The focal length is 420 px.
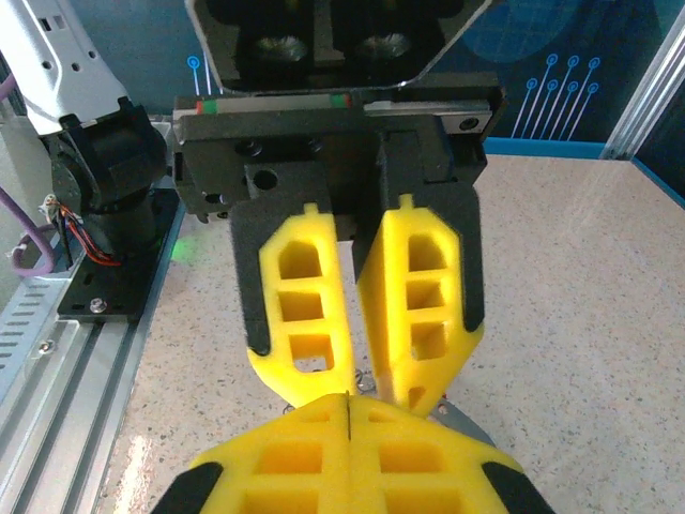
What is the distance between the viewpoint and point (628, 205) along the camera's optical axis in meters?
0.608

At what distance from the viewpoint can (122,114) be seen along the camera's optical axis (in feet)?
1.126

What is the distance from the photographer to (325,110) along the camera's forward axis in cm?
11.6

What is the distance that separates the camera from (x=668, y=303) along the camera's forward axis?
0.462m

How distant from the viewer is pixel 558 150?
2.444ft

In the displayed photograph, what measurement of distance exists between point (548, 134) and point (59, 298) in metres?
0.782

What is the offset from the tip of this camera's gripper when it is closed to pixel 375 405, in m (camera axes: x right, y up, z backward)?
(0.005, 0.006, 0.009)

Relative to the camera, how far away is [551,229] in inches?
21.41

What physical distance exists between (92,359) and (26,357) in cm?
5.2

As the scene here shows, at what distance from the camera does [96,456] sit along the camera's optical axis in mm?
291

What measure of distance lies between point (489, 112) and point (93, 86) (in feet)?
1.051

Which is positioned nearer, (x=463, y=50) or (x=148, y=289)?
(x=148, y=289)

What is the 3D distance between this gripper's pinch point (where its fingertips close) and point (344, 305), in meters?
0.027

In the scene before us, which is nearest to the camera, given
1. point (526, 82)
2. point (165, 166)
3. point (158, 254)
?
point (165, 166)

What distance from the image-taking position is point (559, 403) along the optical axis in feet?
1.174

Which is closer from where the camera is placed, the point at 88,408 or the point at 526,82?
the point at 88,408

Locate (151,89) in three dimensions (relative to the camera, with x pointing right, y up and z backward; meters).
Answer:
(-0.297, 0.265, -0.640)

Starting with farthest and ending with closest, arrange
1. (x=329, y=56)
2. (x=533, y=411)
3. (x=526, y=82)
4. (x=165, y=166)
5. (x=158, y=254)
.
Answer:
(x=526, y=82)
(x=158, y=254)
(x=165, y=166)
(x=533, y=411)
(x=329, y=56)

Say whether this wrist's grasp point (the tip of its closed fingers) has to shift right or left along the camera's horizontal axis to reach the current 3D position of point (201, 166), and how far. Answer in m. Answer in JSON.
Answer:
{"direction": "left", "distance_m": 0.041}

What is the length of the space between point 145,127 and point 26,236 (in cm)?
19.4

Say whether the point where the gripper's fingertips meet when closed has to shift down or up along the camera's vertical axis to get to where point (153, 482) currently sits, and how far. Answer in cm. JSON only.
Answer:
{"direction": "down", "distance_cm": 11.7}

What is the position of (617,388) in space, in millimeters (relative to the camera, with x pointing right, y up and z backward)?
(246, -115, -374)

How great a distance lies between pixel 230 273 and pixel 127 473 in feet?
0.661

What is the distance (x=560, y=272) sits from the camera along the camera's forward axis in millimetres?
483

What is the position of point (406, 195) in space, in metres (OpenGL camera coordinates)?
(0.016, 0.017, -0.111)

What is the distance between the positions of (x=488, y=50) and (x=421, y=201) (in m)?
0.655

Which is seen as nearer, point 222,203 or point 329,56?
point 329,56
